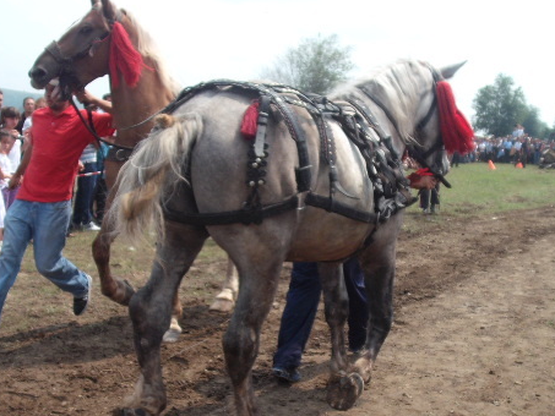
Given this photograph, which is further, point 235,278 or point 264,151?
point 235,278

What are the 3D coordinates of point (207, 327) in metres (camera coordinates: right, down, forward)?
(-0.67, 1.14, 6.32)

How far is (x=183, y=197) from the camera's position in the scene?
11.9 feet

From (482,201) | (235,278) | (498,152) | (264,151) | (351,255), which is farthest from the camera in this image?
(498,152)

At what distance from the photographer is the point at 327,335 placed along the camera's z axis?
6.19 metres

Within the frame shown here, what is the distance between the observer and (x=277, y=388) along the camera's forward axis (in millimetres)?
4905

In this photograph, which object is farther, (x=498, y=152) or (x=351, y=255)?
(x=498, y=152)

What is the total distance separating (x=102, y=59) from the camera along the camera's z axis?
531 cm

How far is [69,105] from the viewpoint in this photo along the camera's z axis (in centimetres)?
565

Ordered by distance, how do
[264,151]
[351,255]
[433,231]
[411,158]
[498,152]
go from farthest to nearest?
[498,152], [433,231], [411,158], [351,255], [264,151]

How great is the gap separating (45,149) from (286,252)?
2785 millimetres

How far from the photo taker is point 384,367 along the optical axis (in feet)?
17.5

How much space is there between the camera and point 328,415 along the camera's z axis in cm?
444

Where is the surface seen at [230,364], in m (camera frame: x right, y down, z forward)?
(-0.26, 0.86, 3.62)

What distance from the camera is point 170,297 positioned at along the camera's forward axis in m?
3.79

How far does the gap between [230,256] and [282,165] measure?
0.56m

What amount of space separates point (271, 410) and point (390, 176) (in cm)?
176

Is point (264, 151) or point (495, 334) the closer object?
point (264, 151)

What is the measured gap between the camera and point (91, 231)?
36.7ft

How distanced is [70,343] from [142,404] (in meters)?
2.27

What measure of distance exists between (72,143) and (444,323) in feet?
12.7

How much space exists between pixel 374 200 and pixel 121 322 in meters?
3.22

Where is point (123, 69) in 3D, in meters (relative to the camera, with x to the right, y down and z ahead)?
(-1.21, -1.09, 5.22)
